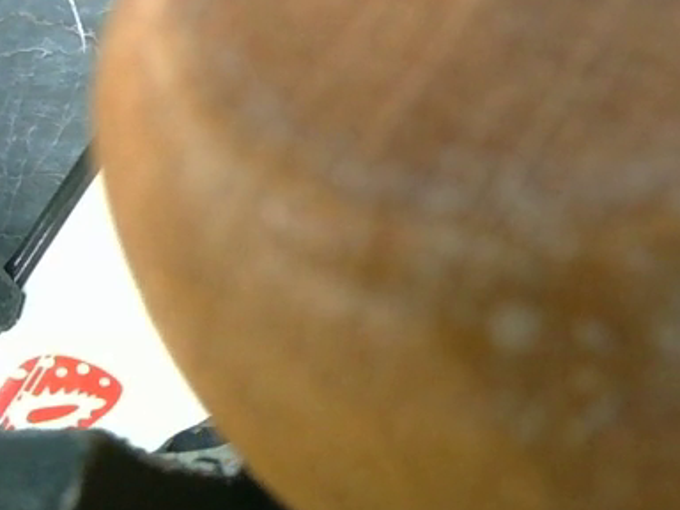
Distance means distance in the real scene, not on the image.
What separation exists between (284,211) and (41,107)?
0.275 m

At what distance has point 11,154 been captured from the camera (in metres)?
0.297

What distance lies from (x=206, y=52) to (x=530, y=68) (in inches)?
0.90

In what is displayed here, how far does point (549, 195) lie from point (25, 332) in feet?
0.795

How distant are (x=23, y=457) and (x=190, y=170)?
0.023m

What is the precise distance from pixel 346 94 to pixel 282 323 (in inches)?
0.62

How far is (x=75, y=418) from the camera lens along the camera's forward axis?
247mm

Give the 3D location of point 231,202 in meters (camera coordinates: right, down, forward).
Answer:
(-0.007, -0.004, 0.054)

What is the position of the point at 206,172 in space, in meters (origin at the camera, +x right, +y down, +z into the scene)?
(-0.009, -0.006, 0.055)

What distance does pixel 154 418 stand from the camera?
239mm

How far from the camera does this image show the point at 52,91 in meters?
0.303

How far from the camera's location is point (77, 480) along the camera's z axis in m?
0.037

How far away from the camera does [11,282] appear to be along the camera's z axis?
0.837 feet

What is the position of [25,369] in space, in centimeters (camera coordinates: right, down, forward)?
(-9.3, 3.4, 25.8)

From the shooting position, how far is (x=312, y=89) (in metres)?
0.053

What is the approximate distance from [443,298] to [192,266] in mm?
18

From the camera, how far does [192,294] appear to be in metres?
0.056

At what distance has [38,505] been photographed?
0.119 feet
